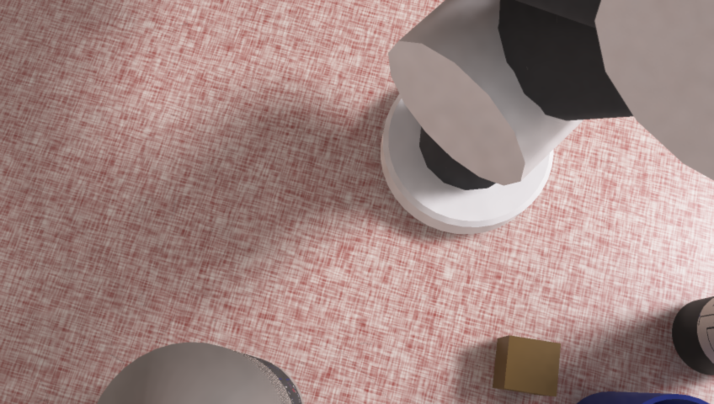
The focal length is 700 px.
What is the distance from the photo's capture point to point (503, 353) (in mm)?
526

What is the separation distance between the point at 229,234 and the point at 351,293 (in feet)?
0.358

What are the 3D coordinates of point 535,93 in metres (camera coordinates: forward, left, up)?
(0.342, -0.087, 0.053)

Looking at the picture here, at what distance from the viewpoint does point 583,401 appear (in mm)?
533

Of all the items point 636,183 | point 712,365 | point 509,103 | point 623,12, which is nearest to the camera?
point 623,12

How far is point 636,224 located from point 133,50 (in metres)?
0.449

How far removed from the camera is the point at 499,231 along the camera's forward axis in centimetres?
57.4

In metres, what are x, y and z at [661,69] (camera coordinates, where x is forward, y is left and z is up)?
(0.234, -0.102, 0.044)

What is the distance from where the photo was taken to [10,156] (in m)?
0.574

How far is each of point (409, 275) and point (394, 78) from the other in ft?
0.638

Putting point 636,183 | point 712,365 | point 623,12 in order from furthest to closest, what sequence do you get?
point 636,183 → point 712,365 → point 623,12

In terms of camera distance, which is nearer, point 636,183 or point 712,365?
point 712,365

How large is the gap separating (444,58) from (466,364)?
0.281 m

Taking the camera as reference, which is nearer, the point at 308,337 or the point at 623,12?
the point at 623,12

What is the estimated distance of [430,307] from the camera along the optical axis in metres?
0.557

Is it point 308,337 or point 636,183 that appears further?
point 636,183

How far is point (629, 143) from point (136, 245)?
41.8 centimetres

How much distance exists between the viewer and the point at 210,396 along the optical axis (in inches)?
10.94

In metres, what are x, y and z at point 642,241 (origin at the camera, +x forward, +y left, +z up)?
(0.576, -0.234, -0.033)

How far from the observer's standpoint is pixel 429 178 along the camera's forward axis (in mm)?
546

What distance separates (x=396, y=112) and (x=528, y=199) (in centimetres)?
12.4

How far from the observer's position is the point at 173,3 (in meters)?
0.614

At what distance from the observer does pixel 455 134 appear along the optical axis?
1.349 ft
